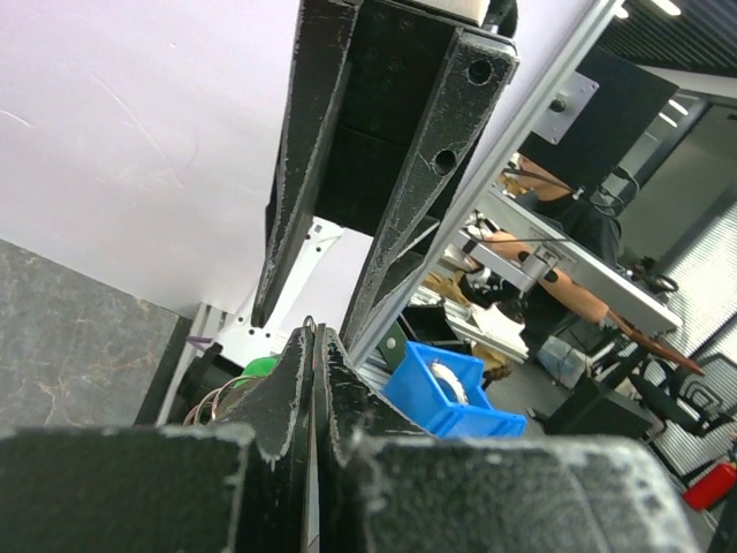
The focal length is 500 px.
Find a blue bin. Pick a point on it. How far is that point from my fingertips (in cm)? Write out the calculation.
Where the fingertips would meet: pixel (315, 340), depth ≈ 14.9 cm
Blue bin: pixel (416, 392), depth ≈ 85.0 cm
Ahead = object depth − fingertip depth = 85.0 − 14.9 = 70.1 cm
Right of the fingertips ≈ 16.4 cm
Down from the fingertips ≈ 17.7 cm
Straight-line distance = √(ahead² + right² + down²) = √(70.1² + 16.4² + 17.7²) = 74.1 cm
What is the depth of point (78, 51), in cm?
68.5
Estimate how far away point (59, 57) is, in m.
0.687
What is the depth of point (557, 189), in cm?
93.3
